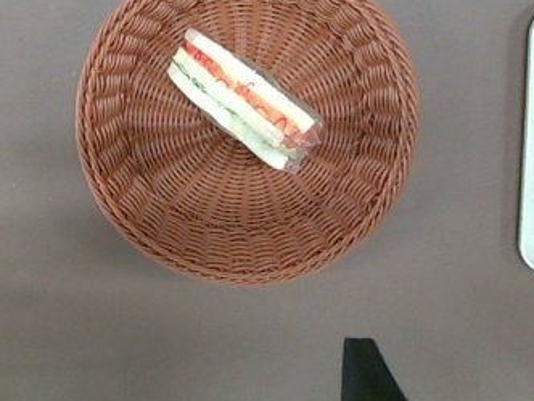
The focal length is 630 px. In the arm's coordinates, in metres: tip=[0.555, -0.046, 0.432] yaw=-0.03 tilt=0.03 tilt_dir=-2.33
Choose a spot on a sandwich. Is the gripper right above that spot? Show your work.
Sandwich: at (243, 100)
Going straight down, the gripper lands at: (203, 118)
Error right in the picture ~ 0.033 m
Error up in the picture ~ 0.026 m
Picture right, in the arm's axes = (cos(yaw), sin(yaw)) = (cos(-0.03), sin(-0.03)) = (1.000, -0.030)
Picture up, in the arm's axes = (-sin(yaw), cos(yaw)) = (0.030, 1.000)
Move = error right * picture right + error up * picture up = 0.033 * (1.000, -0.030) + 0.026 * (0.030, 1.000) = (0.034, 0.025) m
Goal = tip + move = (0.555, -0.046) + (0.034, 0.025) = (0.589, -0.021) m
Distance to move = sqrt(0.034**2 + 0.025**2) = 0.042 m
Lined up (within 0.02 m)? 0.042 >= 0.02, so no
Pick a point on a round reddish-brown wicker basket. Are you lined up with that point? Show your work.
Round reddish-brown wicker basket: at (126, 171)
Going straight down, the gripper lands at: (203, 118)
Error right in the picture ~ -0.072 m
Error up in the picture ~ -0.047 m
Picture right, in the arm's axes = (cos(yaw), sin(yaw)) = (cos(-0.03), sin(-0.03)) = (1.000, -0.030)
Picture up, in the arm's axes = (-sin(yaw), cos(yaw)) = (0.030, 1.000)
Move = error right * picture right + error up * picture up = -0.072 * (1.000, -0.030) + (-0.047) * (0.030, 1.000) = (-0.073, -0.045) m
Goal = tip + move = (0.555, -0.046) + (-0.073, -0.045) = (0.482, -0.091) m
Distance to move = sqrt((-0.073)**2 + (-0.045)**2) = 0.086 m
Lined up (within 0.02 m)? 0.086 >= 0.02, so no
